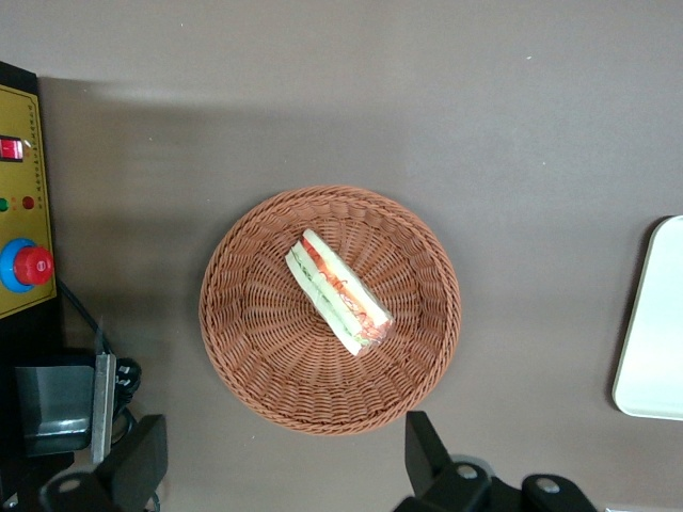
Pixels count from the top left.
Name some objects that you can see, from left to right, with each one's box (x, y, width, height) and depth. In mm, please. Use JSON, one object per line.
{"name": "yellow control box", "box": [0, 85, 57, 233], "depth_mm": 431}
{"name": "brown wicker basket", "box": [200, 187, 261, 248], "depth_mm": 512}
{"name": "wrapped sandwich", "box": [286, 229, 108, 126], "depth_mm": 395}
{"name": "white tray", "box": [614, 215, 69, 205], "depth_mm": 539}

